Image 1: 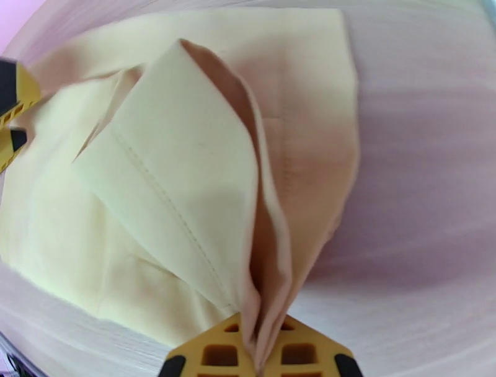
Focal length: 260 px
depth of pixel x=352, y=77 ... 13.5 centimeters
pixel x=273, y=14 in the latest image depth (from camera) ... 14.6 centimeters
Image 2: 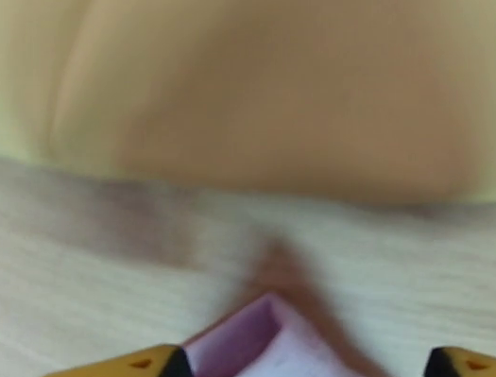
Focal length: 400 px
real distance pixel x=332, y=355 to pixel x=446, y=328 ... 4.2 centimeters
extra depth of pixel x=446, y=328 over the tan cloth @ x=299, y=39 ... 4.7 centimeters
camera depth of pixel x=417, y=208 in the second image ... 11.0 centimeters
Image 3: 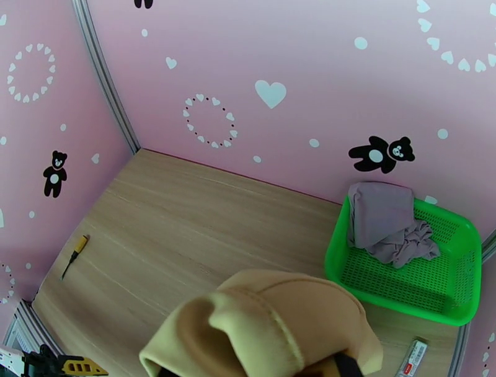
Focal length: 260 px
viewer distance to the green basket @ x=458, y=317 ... 35.2 centimeters
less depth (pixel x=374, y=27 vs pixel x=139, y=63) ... pixel x=374, y=27
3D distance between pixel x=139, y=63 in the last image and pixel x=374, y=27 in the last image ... 57.9 centimeters
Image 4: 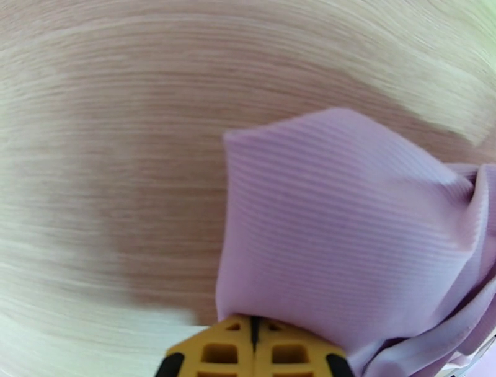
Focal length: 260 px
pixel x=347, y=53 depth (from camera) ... 6.4 centimeters
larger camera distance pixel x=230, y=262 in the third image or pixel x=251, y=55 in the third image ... pixel x=230, y=262 in the third image
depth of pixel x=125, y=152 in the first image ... 12.2 centimeters
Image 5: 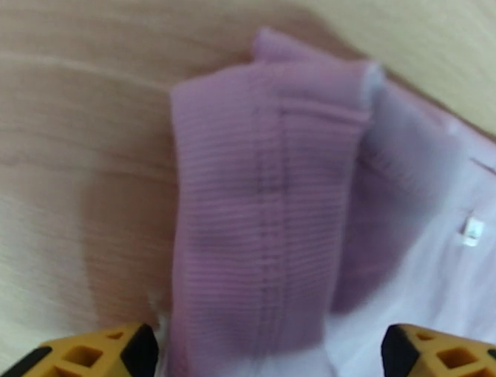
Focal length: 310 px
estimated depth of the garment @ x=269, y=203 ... 7.3 centimeters
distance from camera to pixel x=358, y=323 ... 10.6 centimeters
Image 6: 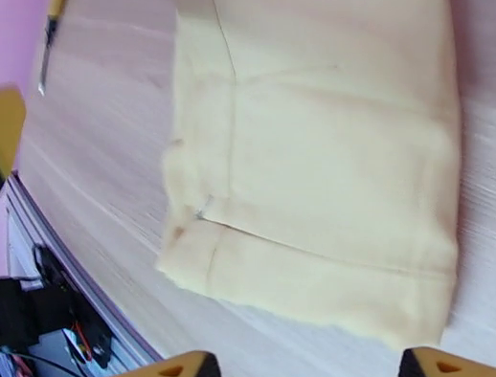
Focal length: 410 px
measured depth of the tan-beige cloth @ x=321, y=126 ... 21.9 centimeters
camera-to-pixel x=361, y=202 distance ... 20.4 centimeters
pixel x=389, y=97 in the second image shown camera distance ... 7.8 centimeters
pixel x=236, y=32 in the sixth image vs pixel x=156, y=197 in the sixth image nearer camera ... pixel x=236, y=32 in the sixth image
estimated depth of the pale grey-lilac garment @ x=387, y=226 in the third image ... 50.8 centimeters
